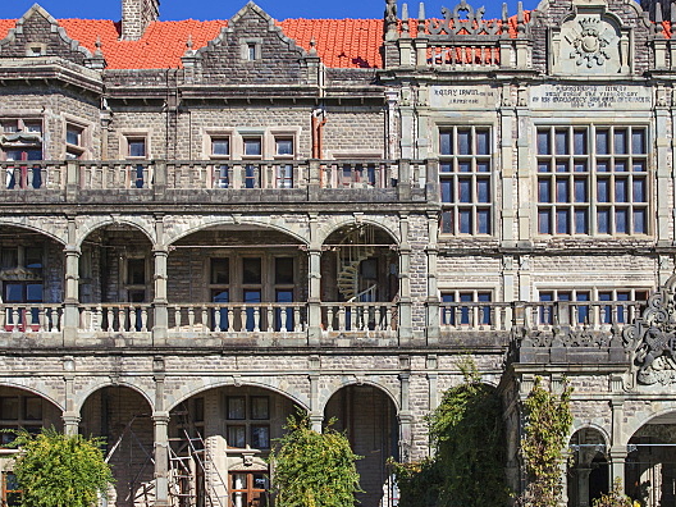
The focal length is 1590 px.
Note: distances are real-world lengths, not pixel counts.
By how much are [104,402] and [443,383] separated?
7.65 m

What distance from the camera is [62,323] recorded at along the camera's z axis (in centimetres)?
3392

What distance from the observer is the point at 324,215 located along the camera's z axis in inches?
1334

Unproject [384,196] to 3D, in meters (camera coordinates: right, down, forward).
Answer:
(1.00, -1.21, 33.82)

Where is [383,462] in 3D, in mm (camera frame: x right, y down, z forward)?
(996, 4572, 34821)

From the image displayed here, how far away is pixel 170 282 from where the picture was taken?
3588cm

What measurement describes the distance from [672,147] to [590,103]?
6.98 feet

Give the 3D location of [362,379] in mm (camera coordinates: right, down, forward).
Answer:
(521, 2615, 33054)

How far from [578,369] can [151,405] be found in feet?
34.8

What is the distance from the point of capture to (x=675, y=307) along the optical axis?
2642 cm

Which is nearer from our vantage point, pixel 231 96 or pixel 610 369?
pixel 610 369

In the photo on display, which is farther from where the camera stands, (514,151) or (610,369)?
(514,151)

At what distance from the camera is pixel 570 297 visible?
3563 cm

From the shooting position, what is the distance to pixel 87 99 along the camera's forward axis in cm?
3615

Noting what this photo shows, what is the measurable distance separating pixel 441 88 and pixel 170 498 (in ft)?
35.7

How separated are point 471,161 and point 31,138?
979 centimetres

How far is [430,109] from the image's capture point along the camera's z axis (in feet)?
118

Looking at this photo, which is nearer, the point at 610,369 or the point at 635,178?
the point at 610,369

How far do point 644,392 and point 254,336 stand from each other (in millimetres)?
9834

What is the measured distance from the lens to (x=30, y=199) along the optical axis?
3403 centimetres

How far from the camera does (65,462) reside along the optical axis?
1215 inches
